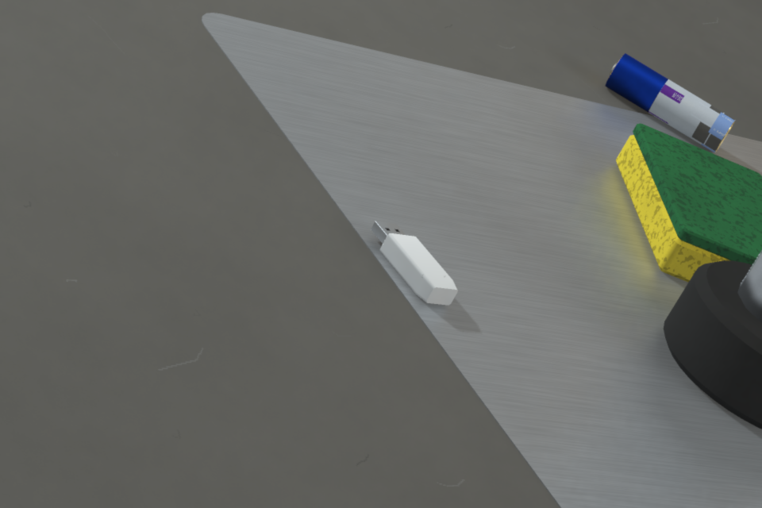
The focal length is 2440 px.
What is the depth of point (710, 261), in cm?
113.4
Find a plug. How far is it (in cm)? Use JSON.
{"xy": [415, 264], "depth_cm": 99.1}
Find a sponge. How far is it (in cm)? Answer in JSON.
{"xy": [691, 202], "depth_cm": 116.0}
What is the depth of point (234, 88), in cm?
108.5
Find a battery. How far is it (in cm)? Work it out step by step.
Location: (669, 102)
Edges: (613, 68), (725, 136)
Size in the image = √((725 - 613)² + (136 - 68)²) = 131 px
Physical size ≈ 7.1 cm
Distance = focal length · physical size / size in the image = 2440 · 7.1 / 131 = 132.2 cm
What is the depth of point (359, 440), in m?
0.866
